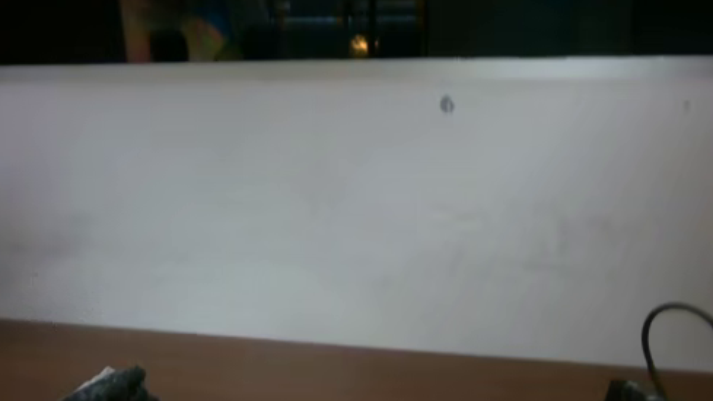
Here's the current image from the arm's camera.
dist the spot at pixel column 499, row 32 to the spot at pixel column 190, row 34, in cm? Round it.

43

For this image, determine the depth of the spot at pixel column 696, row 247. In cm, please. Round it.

56

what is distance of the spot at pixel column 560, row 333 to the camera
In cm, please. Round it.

61

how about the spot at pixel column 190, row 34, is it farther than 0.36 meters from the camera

Yes.

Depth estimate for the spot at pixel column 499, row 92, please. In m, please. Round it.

0.58

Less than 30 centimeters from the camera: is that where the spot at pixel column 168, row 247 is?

No.

